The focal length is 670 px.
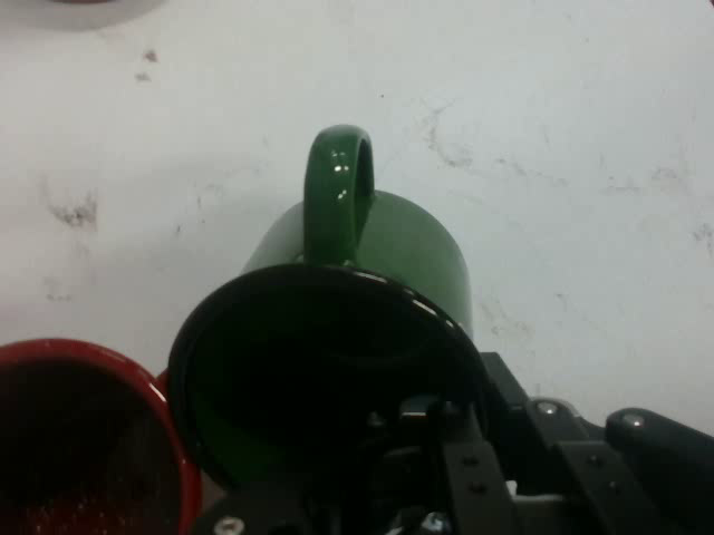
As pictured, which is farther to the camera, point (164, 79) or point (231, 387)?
point (164, 79)

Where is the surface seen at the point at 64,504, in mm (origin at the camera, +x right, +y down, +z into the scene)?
(-120, 98, 279)

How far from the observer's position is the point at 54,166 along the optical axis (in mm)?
317

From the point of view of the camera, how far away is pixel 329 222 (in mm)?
149

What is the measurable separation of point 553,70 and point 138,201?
0.206 meters

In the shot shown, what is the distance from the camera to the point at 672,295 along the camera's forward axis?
30.0cm

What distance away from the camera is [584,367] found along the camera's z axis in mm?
293

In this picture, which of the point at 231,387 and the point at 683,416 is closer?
the point at 231,387

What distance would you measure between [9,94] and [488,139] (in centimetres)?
22.9

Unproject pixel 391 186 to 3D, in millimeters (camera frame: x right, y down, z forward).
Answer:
(15, -37, 313)

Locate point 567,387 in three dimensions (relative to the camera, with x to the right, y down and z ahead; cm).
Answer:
(9.0, 5.2, 29.1)

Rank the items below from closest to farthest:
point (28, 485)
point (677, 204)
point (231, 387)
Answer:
point (231, 387), point (28, 485), point (677, 204)

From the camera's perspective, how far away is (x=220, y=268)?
30.5 cm

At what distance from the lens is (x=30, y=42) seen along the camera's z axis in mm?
333

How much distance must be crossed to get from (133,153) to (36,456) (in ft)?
0.458

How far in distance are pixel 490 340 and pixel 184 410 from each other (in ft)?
0.521

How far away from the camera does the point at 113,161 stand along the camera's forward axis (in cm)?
31.8

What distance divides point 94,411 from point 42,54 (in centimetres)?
17.9

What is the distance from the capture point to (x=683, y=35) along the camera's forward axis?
330 mm

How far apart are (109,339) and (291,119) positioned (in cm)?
13.0

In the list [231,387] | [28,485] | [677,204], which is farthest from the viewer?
[677,204]

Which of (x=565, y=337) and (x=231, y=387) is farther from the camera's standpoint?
(x=565, y=337)

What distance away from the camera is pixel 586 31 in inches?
13.04
